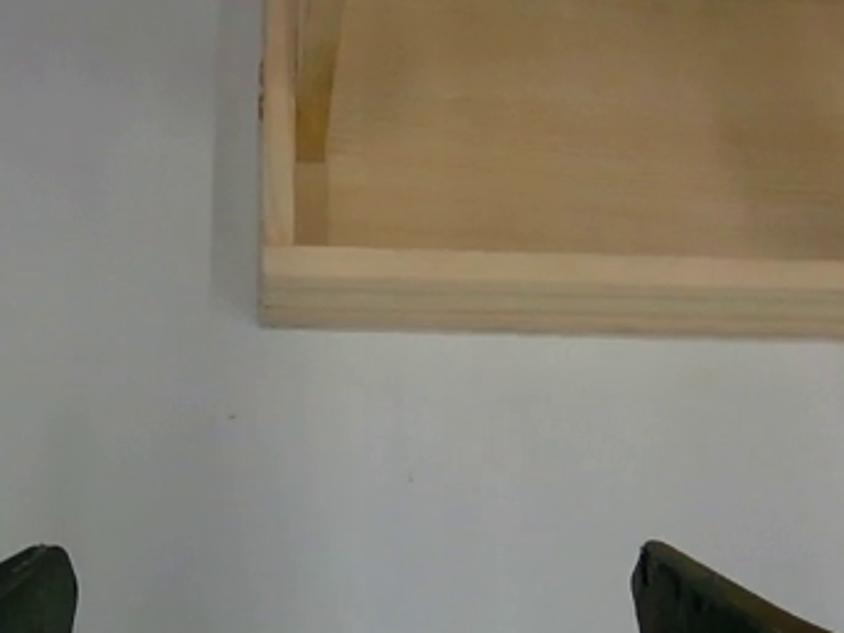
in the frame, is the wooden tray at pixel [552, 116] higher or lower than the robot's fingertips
higher
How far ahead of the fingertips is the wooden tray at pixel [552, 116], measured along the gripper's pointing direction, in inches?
about 15.2 inches
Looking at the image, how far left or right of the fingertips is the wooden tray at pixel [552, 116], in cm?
11.1 centimetres to the right
